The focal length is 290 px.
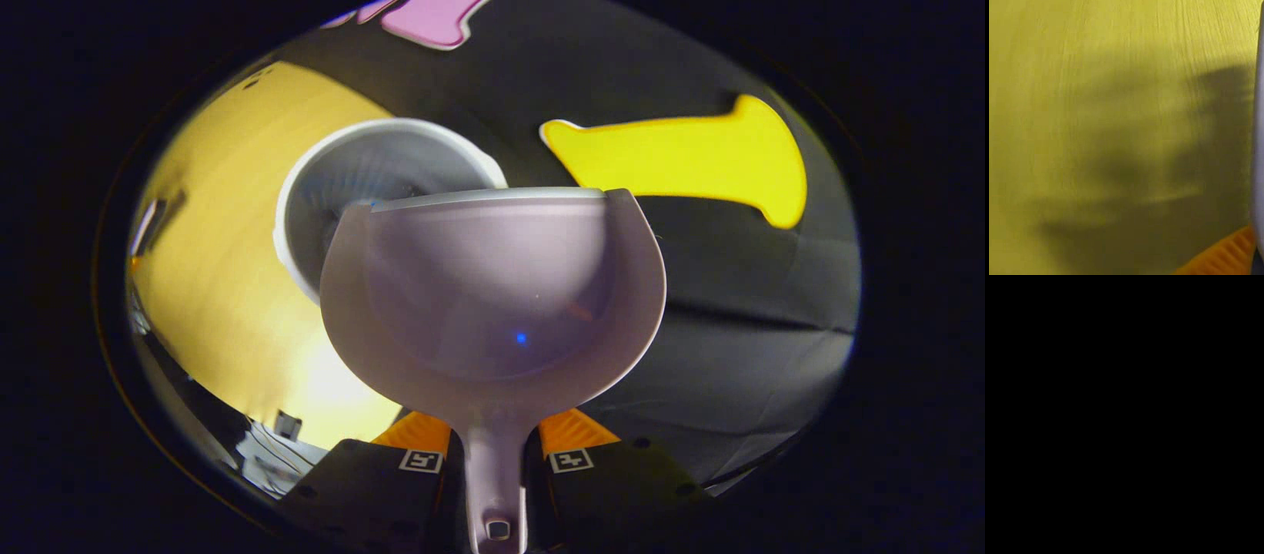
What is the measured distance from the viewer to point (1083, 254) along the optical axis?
0.225 m

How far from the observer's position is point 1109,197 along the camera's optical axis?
0.742ft

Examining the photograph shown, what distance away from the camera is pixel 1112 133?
23.8cm

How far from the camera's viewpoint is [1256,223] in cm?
9.9

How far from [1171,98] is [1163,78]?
0.070ft

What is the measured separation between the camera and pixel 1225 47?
0.217m

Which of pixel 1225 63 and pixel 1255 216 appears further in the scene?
pixel 1225 63

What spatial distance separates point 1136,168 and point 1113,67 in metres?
0.102

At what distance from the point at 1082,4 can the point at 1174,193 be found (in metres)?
0.242

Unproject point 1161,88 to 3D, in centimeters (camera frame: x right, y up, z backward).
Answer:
(2.8, 4.5, -23.1)

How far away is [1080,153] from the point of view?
24.5cm

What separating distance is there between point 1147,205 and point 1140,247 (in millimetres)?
38

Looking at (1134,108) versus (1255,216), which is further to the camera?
(1134,108)

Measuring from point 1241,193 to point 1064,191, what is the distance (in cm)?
14.7

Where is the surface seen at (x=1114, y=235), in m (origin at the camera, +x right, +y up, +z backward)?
(-0.018, -0.084, -0.217)

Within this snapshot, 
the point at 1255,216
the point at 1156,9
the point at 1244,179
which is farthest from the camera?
the point at 1156,9

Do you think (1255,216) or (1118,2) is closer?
(1255,216)

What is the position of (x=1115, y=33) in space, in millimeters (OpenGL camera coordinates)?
(-18, 109, -264)

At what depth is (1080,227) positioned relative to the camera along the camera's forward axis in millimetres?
231

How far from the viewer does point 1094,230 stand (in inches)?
8.87

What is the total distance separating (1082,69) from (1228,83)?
0.138 metres

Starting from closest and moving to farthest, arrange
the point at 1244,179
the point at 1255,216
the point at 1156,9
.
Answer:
1. the point at 1255,216
2. the point at 1244,179
3. the point at 1156,9

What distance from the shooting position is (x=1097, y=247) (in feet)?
0.725
